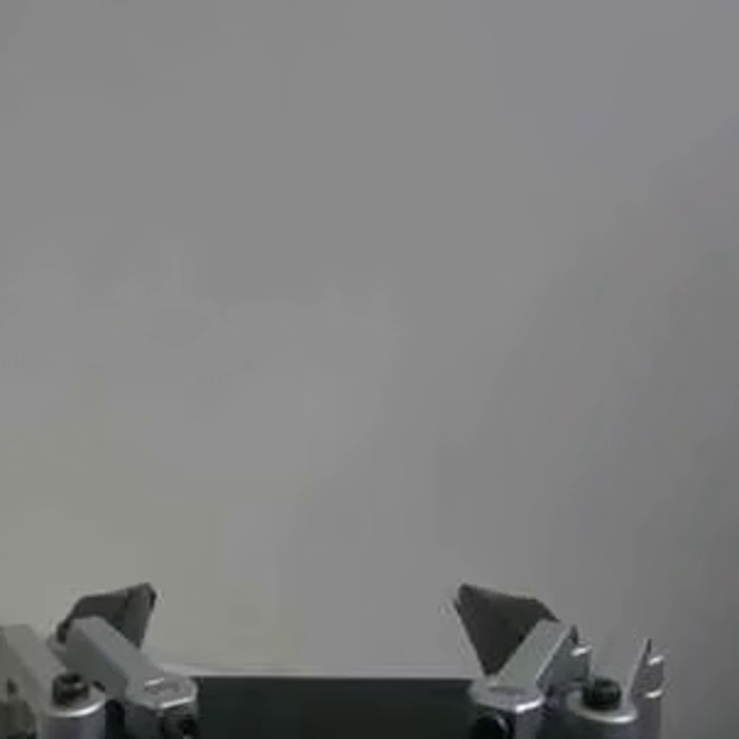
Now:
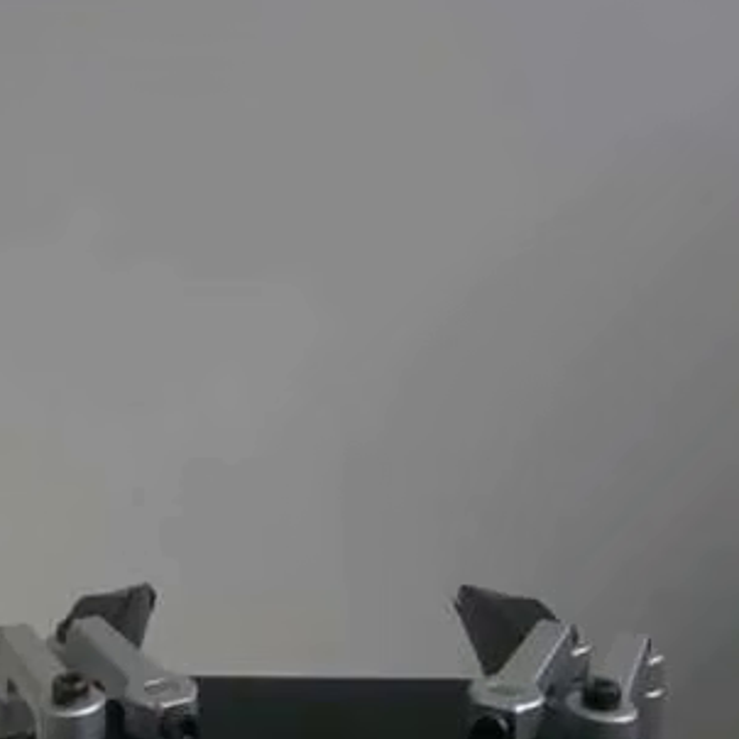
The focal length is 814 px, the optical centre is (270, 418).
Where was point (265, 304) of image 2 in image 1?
[361, 329]
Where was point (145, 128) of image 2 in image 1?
[237, 174]
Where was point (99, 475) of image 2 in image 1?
[216, 502]
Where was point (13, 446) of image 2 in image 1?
[135, 480]
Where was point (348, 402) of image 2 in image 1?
[448, 415]
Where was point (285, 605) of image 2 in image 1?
[400, 612]
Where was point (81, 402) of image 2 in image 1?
[196, 434]
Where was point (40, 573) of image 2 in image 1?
[168, 597]
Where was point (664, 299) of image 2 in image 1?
out of view
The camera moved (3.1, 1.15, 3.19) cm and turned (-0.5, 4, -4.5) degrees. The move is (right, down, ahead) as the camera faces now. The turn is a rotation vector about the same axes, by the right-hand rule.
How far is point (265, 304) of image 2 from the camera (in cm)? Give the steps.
In image 1: (361, 329)
Lens distortion: small
With the camera's turn undone = (361, 329) rotated by (0.5, -4, 4.5) degrees = (311, 327)
Disparity in x = 311 − 265 = 46 px
Pixels from centre = 311 − 270 = 41 px
Depth = (focal length × move right − pixels from centre × move ahead) ÷ disparity = (814 × 3.1 − 41 × 3.19) ÷ 46 = (2523.4 − 130.79) ÷ 46 = 2392.61 ÷ 46 = 52.0 cm
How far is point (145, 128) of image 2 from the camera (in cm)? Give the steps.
In image 1: (237, 174)
Lens distortion: small
With the camera's turn undone = (237, 174) rotated by (0.5, -4, 4.5) degrees = (199, 161)
Disparity in x = 199 − 145 = 54 px
Pixels from centre = 199 − 270 = -71 px
Depth = (focal length × move right − pixels from centre × move ahead) ÷ disparity = (814 × 3.1 − (-71) × 3.19) ÷ 54 = (2523.4 − (-226.49)) ÷ 54 = 2749.89 ÷ 54 = 50.9 cm
